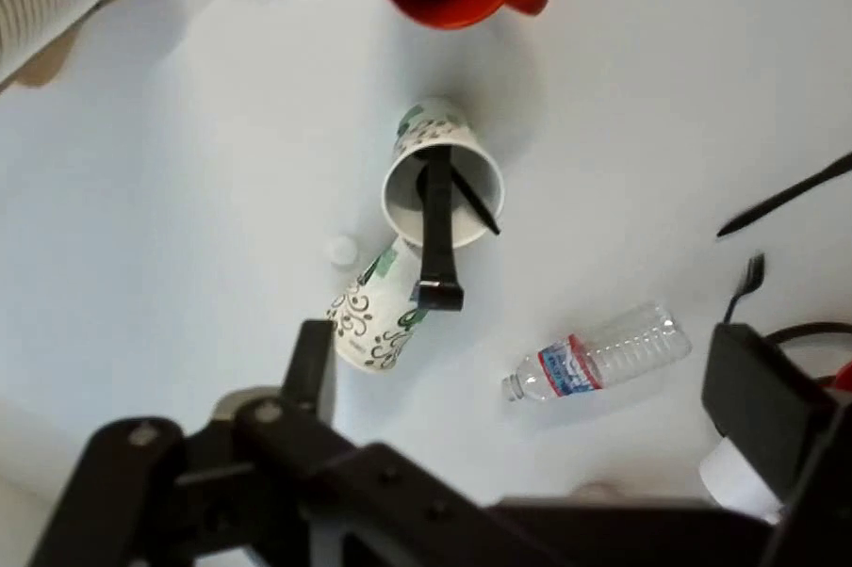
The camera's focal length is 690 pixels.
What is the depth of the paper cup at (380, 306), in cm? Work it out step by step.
Real size ≈ 7.0 cm
Opposite edges: (355, 281), (410, 336)
Apparent size = √((410 - 355)² + (336 - 281)²) = 78 px
Distance = focal length · real size / apparent size = 690 · 7.0 / 78 = 61.9 cm
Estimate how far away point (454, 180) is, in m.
0.53
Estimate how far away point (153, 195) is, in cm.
62.0
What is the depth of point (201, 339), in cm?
72.2
